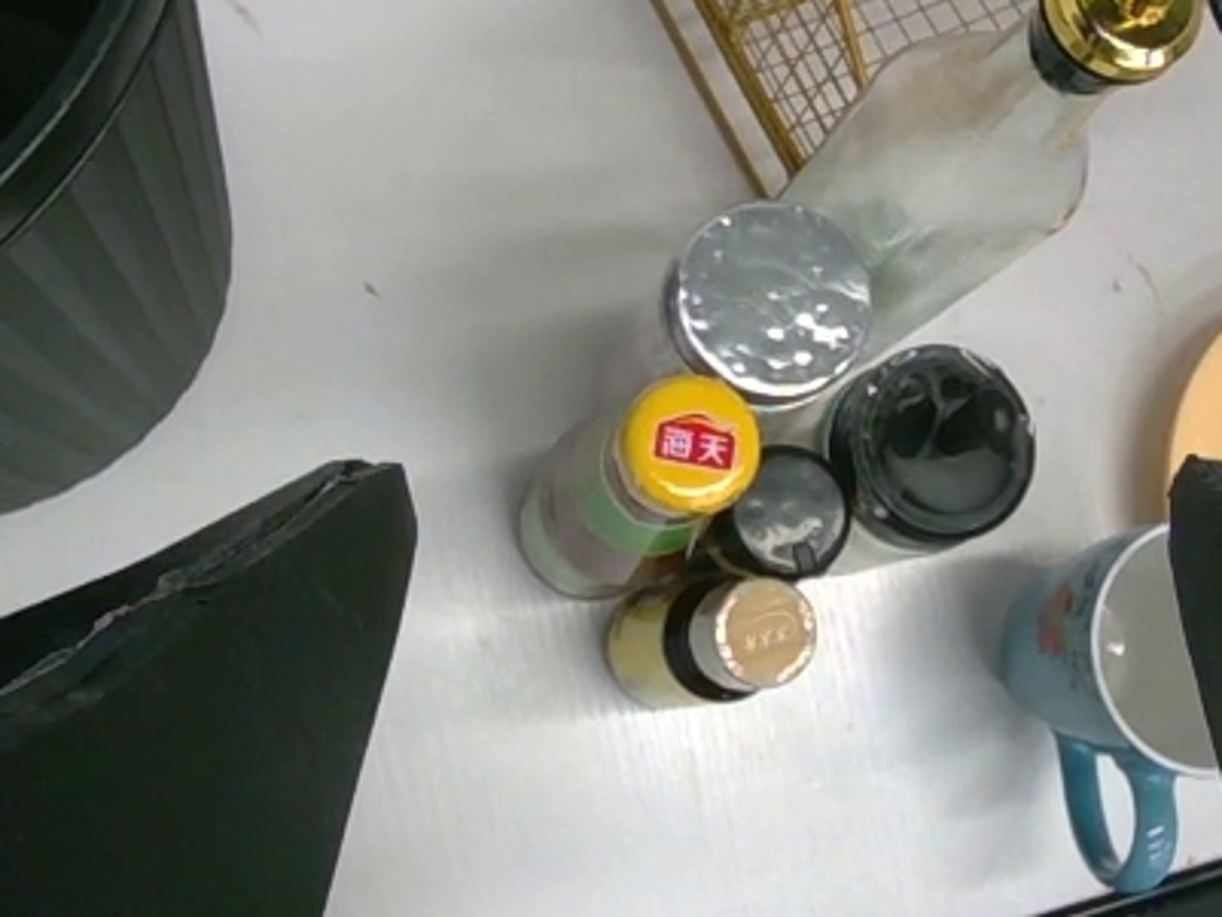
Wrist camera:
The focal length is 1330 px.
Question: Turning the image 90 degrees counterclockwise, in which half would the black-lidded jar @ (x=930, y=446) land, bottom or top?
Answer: Top

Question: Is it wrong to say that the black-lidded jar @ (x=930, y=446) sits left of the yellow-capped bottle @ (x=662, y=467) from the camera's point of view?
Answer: Yes

